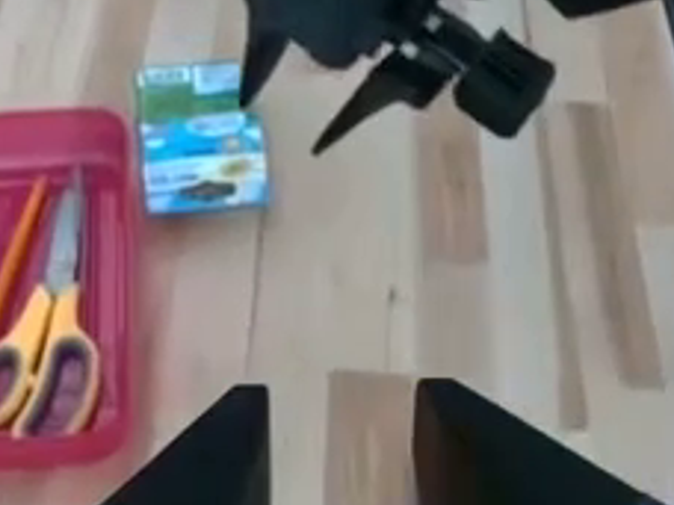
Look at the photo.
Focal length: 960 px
From the lens, point [110, 54] is about 0.64 m away.
The straight-line distance between point [362, 199] and point [427, 155] is 0.06 m.
Point [193, 411] appears at a camera distance of 0.49 m.
The distance from the camera to point [362, 199] is 0.58 m.
The range from the camera to point [172, 175] is 0.55 m.
The range from the camera to point [506, 169] is 0.60 m.
The range from the camera to point [474, 352] is 0.52 m.
Seen from the camera, point [427, 155] lies at a depth of 0.61 m.
